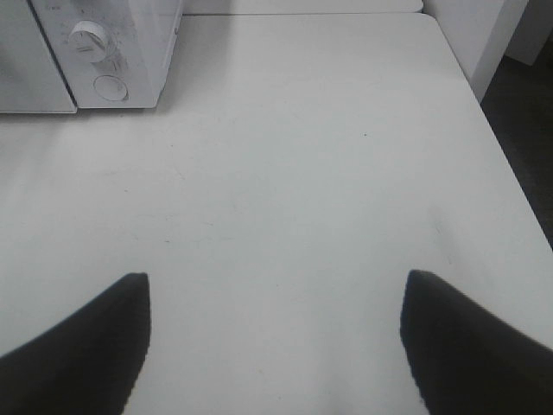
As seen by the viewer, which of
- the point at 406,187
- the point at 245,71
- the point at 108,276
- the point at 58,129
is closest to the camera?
the point at 108,276

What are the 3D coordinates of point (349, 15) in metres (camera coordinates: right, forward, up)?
(0.114, 0.681, 0.275)

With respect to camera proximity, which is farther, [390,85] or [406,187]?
[390,85]

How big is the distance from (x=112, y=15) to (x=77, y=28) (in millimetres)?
36

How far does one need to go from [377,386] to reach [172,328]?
6.64 inches

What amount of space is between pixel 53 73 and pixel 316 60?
330mm

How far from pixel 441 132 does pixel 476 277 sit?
190 mm

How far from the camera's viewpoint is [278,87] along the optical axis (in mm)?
565

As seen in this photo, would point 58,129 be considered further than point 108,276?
Yes

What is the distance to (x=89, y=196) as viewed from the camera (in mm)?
448

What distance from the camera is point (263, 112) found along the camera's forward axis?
53.2cm

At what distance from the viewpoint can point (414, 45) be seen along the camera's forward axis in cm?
62.8

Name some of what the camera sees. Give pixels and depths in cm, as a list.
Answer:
- microwave [130, 52]: 45.7 cm

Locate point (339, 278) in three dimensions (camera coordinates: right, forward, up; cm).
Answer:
(5.6, 38.6, -7.9)

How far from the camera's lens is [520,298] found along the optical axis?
0.375 m

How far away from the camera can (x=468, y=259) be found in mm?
399

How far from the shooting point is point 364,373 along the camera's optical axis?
335 millimetres

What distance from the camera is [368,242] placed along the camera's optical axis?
410 millimetres
